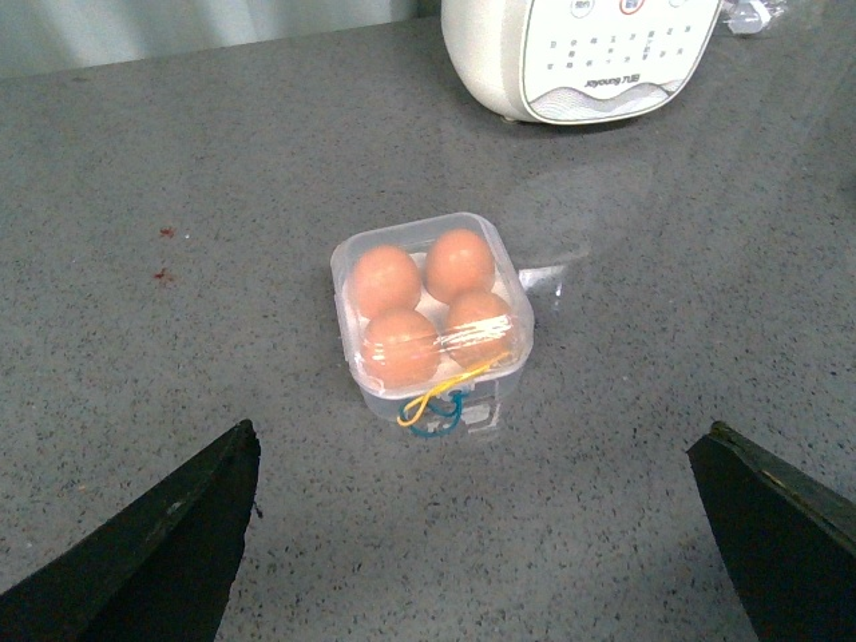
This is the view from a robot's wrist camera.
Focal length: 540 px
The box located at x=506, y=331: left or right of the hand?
right
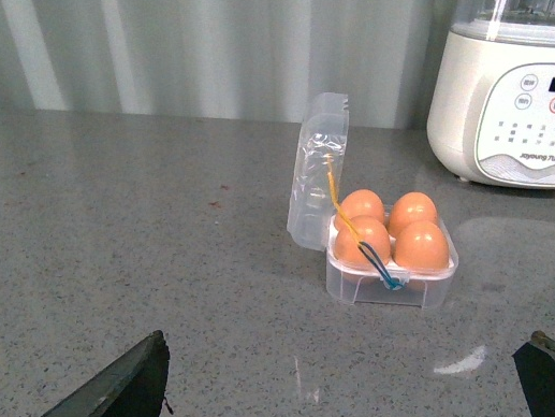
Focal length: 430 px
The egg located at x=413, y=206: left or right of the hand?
right
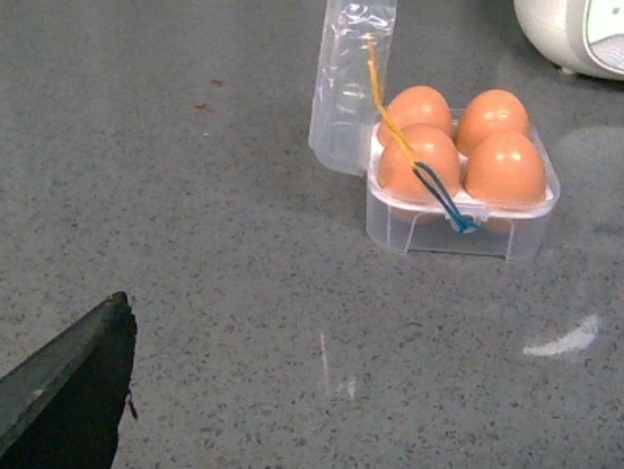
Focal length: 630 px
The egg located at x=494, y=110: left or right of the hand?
right
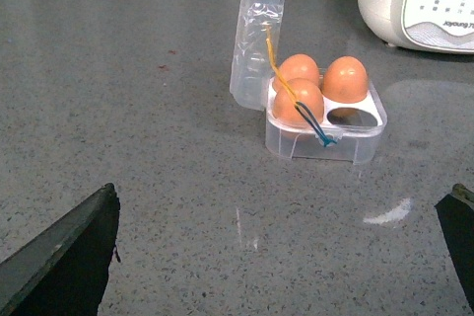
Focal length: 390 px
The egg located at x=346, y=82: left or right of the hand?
right
